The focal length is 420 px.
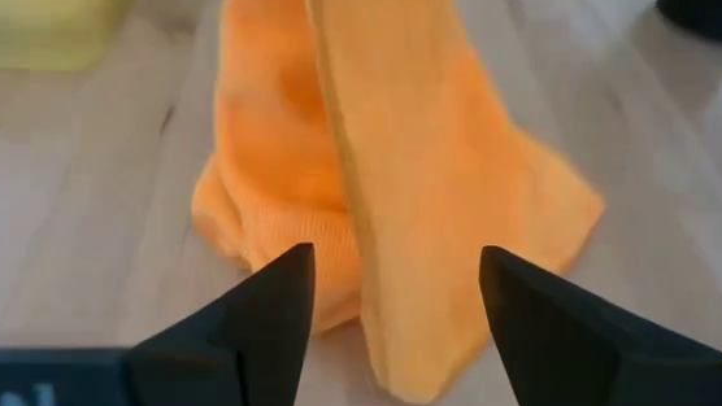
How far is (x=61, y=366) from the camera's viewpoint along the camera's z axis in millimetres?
35

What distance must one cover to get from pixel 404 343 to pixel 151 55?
0.788ft

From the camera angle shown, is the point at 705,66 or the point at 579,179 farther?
the point at 705,66

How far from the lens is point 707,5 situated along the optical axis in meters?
0.319

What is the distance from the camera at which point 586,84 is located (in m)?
0.295

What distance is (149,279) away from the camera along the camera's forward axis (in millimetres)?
188

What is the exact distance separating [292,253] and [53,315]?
5.52 inches

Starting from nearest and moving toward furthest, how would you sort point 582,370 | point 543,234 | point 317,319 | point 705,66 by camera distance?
1. point 582,370
2. point 317,319
3. point 543,234
4. point 705,66

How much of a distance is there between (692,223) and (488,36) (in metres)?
0.184

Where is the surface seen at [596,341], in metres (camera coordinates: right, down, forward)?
(0.035, 0.021, 0.062)

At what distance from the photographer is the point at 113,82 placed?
255 millimetres

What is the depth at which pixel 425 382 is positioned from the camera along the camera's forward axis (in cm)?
16.8

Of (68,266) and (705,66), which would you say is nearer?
(68,266)

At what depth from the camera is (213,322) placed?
66 mm

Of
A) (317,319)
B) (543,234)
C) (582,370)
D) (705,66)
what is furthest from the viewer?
(705,66)

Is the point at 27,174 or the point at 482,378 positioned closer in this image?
the point at 482,378

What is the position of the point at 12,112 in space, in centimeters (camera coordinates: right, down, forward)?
(-19.6, -5.1, 23.4)

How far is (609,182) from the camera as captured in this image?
0.247 metres

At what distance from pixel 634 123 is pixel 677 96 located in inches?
2.13

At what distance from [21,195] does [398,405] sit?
0.204 meters

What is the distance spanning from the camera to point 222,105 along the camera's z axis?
0.186m

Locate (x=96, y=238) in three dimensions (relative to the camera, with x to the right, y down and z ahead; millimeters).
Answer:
(-124, 16, 197)

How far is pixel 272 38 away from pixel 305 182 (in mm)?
66
